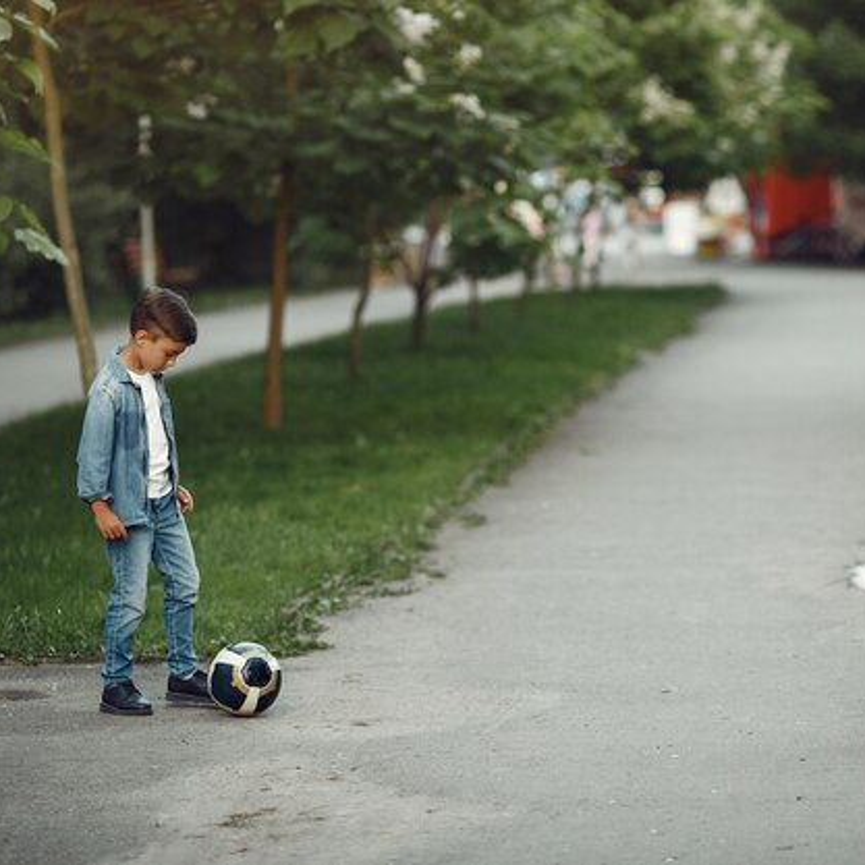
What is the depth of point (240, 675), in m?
7.668
